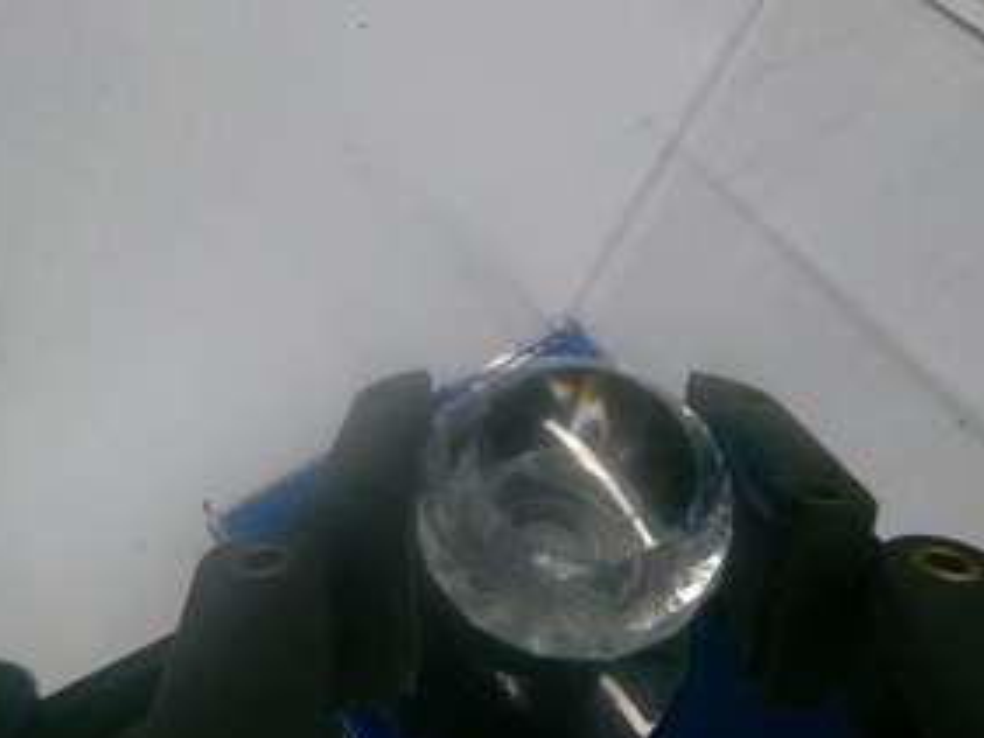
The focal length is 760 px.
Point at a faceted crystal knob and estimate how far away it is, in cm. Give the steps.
Pixel: (551, 585)
Edges: (574, 362), (574, 659)
Size in the image = 659 − 362 = 297 px
Physical size ≈ 3.4 cm
Distance = focal length × physical size ÷ size in the image = 760 × 3.4 ÷ 297 = 8.7 cm
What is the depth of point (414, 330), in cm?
18.4
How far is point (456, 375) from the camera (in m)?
0.178
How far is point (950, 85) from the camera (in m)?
0.247
